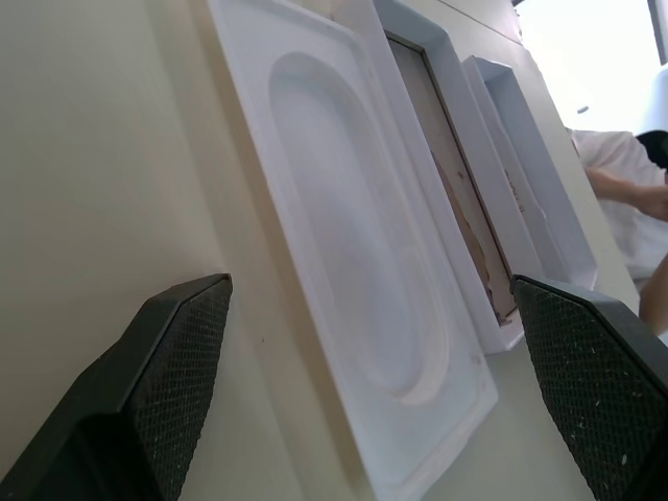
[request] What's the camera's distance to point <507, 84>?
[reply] 37.0 centimetres
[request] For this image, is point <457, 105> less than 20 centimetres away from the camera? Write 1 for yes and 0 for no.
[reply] 0
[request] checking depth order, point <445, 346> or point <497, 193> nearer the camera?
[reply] point <445, 346>
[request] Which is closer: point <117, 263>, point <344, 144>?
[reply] point <117, 263>
